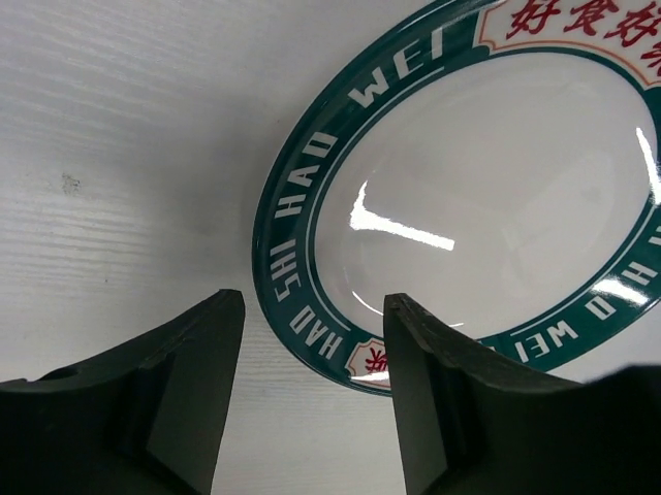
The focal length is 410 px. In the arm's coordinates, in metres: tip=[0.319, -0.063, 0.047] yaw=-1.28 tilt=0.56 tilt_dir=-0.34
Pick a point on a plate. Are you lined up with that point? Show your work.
Plate: pixel (471, 170)
Spot straight below the gripper: (294, 272)
Error right in the image ≈ 0.084 m
Error up in the image ≈ 0.036 m
Image right, in the arm's axes = (cos(yaw), sin(yaw)) = (cos(-1.28), sin(-1.28)) = (0.287, -0.958)
Image up, in the arm's axes = (-sin(yaw), cos(yaw)) = (0.958, 0.287)
Move = error right × image right + error up × image up = 0.084 × (0.287, -0.958) + 0.036 × (0.958, 0.287) = (0.059, -0.070) m
Target = tip + move = (0.319, -0.063) + (0.059, -0.070) = (0.378, -0.133) m
Length of the move = √(0.059² + (-0.070)²) = 0.092 m
Lined up (within 0.02 m)? 0.092 ≥ 0.02, so no
